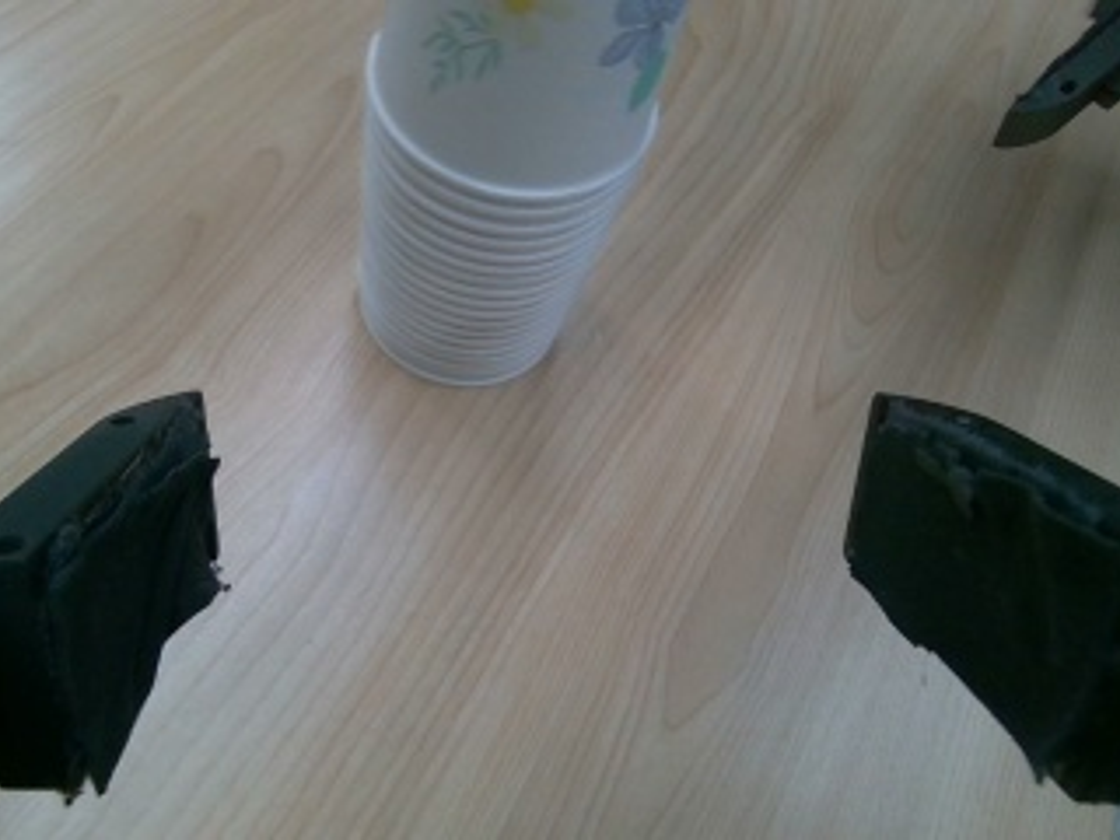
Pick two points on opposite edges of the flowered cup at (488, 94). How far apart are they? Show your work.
True span ≈ 6.1 cm
Edge pixels: (383, 94), (656, 94)
Span in pixels = 656 - 383 = 273 px
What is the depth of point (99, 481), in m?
0.075
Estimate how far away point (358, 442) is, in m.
0.245
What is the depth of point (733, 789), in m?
0.215
